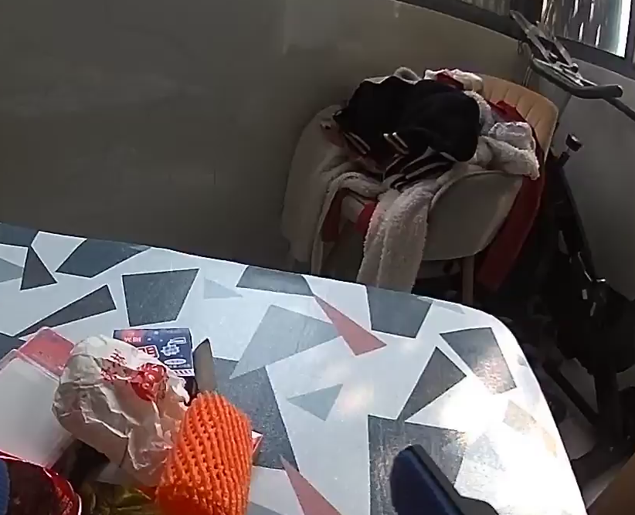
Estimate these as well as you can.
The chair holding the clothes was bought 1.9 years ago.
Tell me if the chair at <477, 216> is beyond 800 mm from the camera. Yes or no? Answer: yes
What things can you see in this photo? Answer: Patterned table, chair, clothes, orange foam net, crumpled white bag, small blue box, exercise equipment, window
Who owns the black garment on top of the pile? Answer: I can't tell from the photo who owns it.
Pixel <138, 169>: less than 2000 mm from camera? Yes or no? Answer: yes
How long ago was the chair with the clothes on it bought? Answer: It was bought 1.9 years ago.
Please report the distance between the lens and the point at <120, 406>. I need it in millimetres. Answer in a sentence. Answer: It's 323 mm away.
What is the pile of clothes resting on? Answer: A chair
